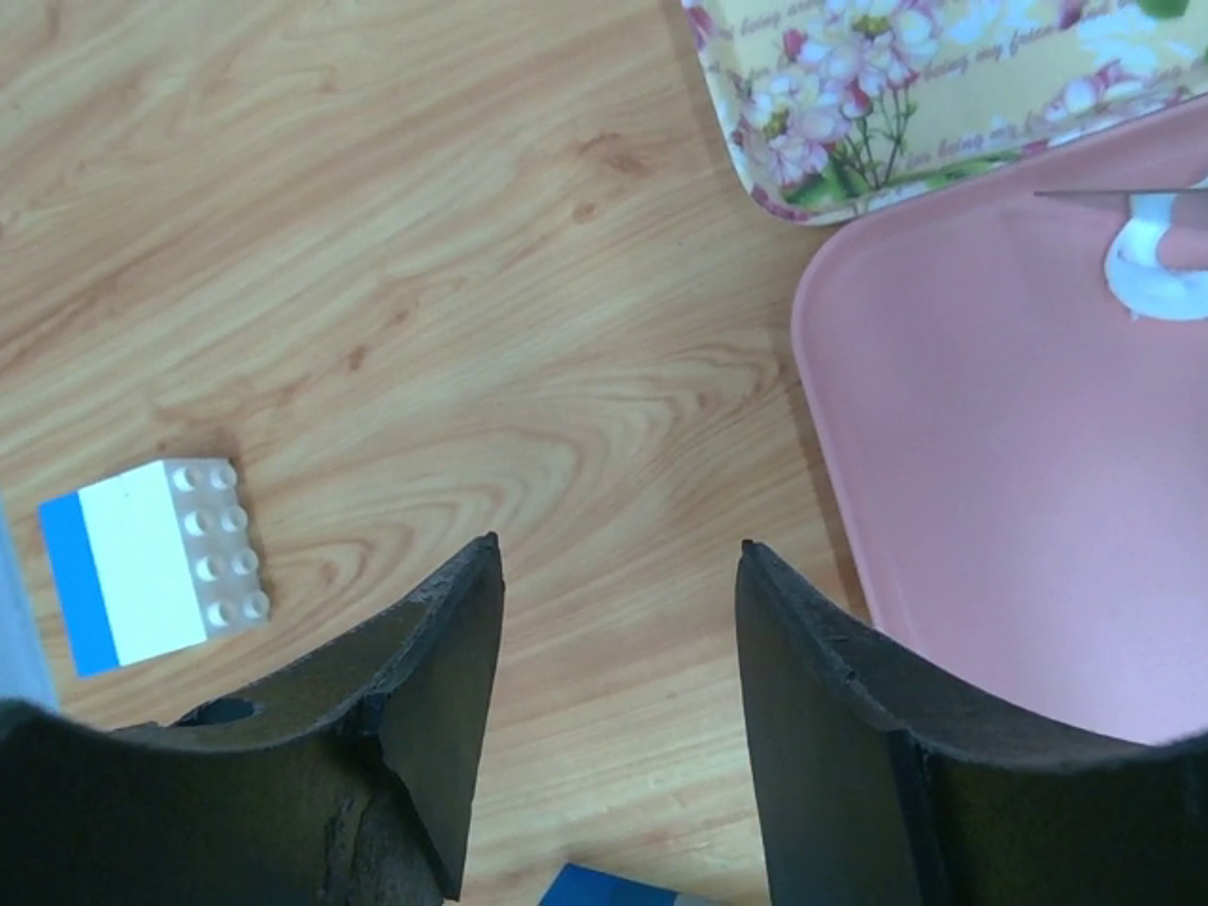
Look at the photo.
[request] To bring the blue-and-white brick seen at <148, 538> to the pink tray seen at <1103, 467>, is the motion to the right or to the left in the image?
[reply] Right.
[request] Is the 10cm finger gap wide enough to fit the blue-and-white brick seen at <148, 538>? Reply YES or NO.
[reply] YES.
